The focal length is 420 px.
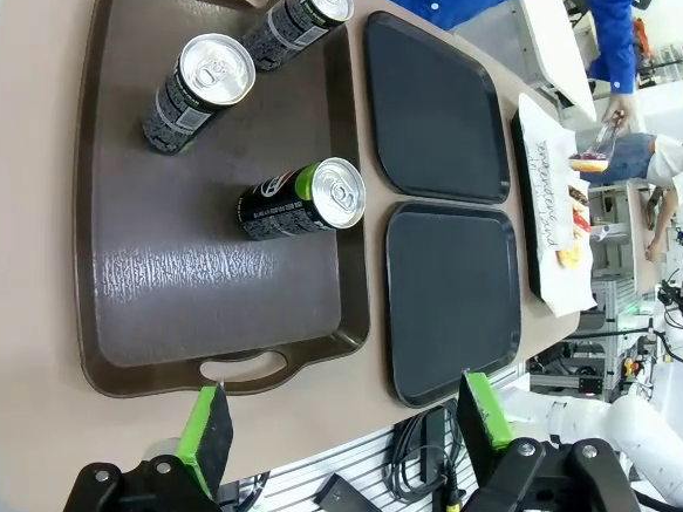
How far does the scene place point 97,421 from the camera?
0.284m

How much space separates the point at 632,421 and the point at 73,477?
828 mm

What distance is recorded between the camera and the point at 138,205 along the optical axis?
12.64 inches

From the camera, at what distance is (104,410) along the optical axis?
0.289 metres

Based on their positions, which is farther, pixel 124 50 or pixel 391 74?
pixel 391 74

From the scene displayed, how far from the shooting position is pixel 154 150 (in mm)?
331

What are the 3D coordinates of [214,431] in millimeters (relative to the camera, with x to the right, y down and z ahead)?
(-37, 52, 115)

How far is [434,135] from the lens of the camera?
1.914ft

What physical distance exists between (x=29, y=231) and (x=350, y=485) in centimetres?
59.9

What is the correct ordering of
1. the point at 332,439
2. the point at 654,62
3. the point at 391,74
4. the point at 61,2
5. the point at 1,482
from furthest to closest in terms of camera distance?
the point at 654,62
the point at 391,74
the point at 332,439
the point at 61,2
the point at 1,482

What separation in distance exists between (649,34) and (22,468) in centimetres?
466.4

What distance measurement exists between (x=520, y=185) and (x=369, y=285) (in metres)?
0.452

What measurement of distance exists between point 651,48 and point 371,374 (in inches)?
168.49

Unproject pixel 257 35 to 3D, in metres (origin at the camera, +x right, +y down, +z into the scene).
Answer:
(-0.076, -0.202, 0.348)

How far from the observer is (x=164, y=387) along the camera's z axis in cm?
31.3

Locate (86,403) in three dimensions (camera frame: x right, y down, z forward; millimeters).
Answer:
(-202, 117, 280)

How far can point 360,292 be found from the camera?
1.475 ft

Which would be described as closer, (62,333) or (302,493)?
(62,333)

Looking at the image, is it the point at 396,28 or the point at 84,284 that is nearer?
the point at 84,284

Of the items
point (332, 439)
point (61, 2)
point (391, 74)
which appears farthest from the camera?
point (391, 74)

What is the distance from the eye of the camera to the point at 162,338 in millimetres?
327

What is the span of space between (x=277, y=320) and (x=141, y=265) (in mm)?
140

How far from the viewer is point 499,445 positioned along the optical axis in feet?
0.288
